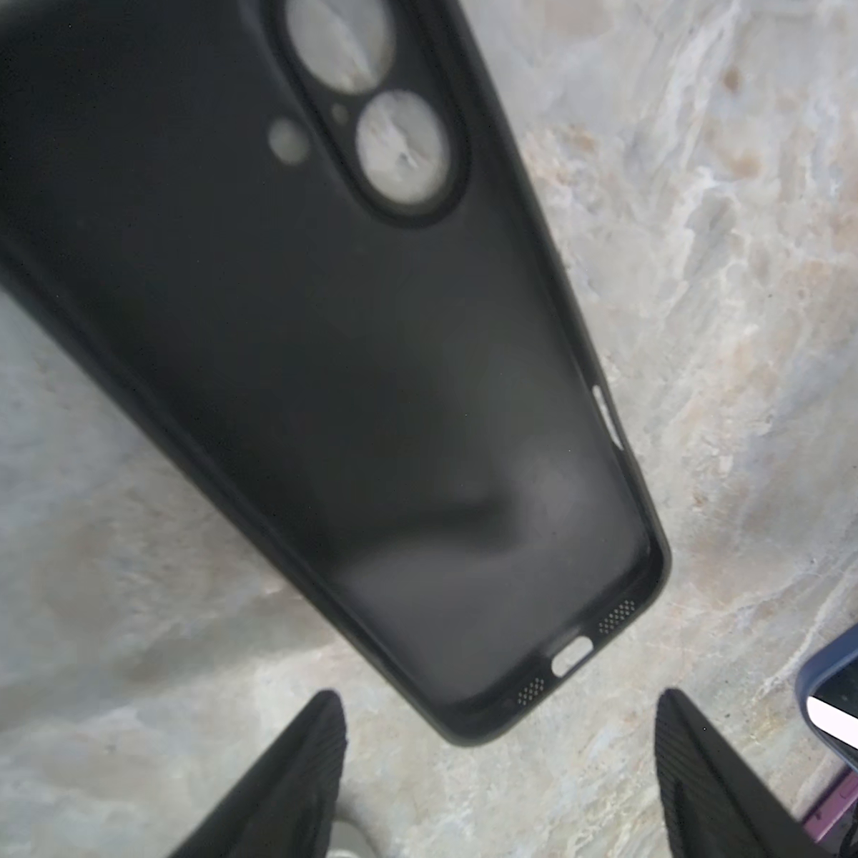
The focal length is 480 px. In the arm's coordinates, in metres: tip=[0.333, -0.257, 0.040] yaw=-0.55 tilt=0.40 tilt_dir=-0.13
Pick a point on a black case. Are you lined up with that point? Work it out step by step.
Black case: pixel (269, 334)
Where the gripper would land: (452, 624)
Offset right in the image ~ -0.033 m
Offset up in the image ~ 0.068 m
Image right, in the arm's axes = (cos(yaw), sin(yaw)) = (cos(-0.55), sin(-0.55)) = (0.853, -0.523)
Image up, in the arm's axes = (-sin(yaw), cos(yaw)) = (0.523, 0.853)
Move = offset right * image right + offset up * image up = -0.033 * (0.853, -0.523) + 0.068 * (0.523, 0.853) = (0.007, 0.075) m
Goal = tip + move = (0.333, -0.257) + (0.007, 0.075) = (0.340, -0.182) m
Length of the move = sqrt(0.007**2 + 0.075**2) = 0.075 m
Lined up (within 0.02 m)? 0.075 >= 0.02, so no
